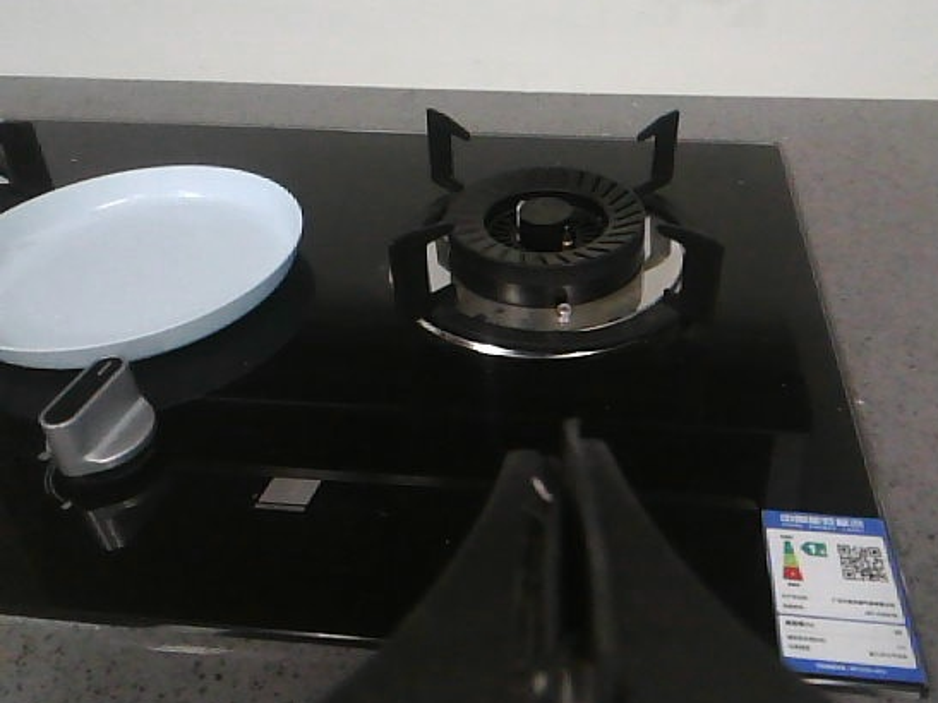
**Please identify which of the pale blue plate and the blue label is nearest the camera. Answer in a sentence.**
That would be the blue label.

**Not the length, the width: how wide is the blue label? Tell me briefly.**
0.048 meters, roughly.

